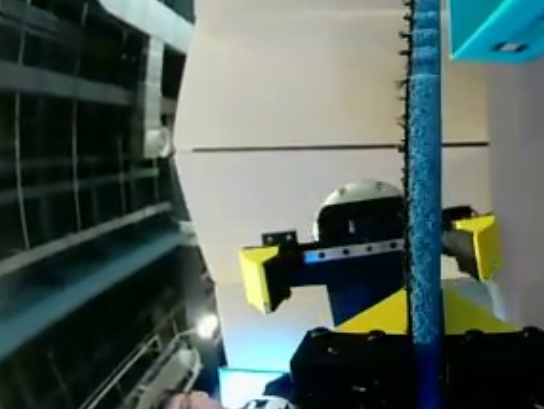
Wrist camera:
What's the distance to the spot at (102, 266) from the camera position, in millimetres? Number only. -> 5905
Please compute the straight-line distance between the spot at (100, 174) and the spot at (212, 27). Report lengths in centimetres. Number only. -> 499.5
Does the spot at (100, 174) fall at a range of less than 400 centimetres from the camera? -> no
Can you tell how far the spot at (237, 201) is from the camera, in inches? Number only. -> 72.9
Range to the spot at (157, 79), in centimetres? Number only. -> 682.8
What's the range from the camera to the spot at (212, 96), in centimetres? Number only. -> 176.6
